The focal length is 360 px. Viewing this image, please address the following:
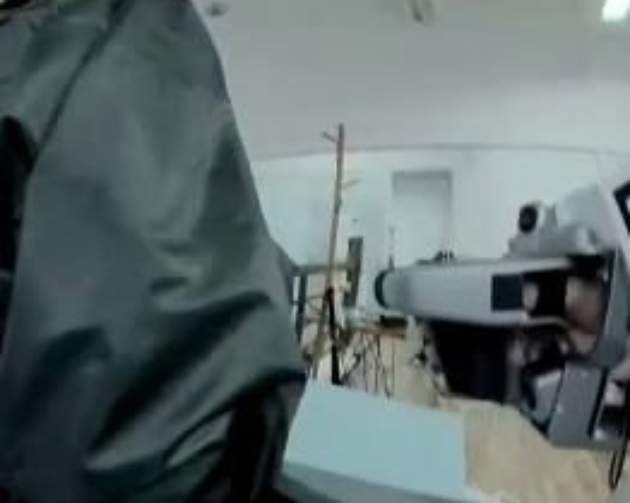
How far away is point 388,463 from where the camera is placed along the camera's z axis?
2.336 ft

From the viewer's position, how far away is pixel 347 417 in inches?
35.82

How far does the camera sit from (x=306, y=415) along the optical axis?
34.66 inches

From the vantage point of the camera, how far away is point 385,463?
71.4cm
